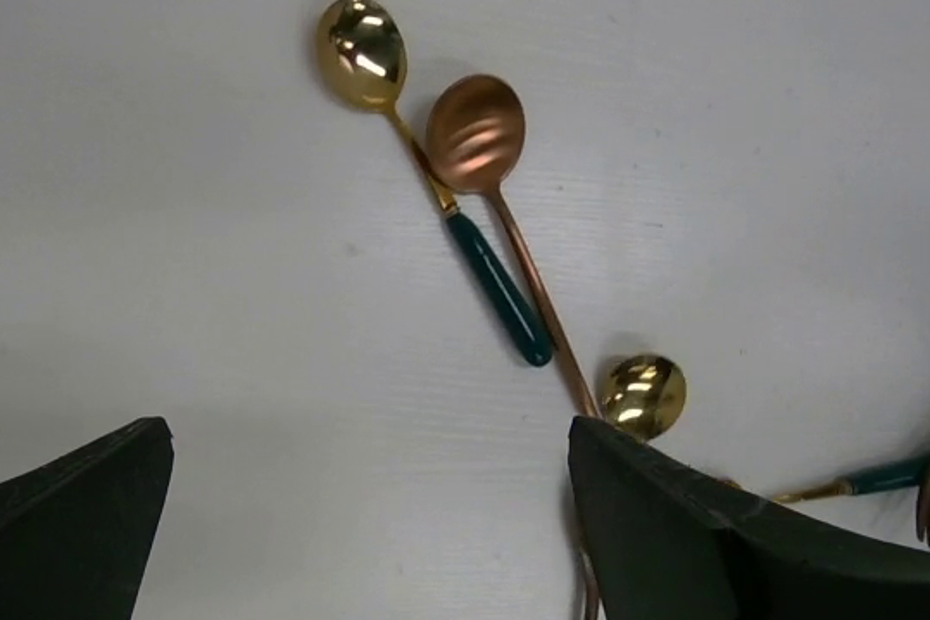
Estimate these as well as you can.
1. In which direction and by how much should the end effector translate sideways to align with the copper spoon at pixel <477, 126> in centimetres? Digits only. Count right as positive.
+4.3
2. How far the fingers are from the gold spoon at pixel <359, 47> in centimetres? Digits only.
19.4
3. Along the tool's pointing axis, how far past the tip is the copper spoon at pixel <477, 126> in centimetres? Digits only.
17.5
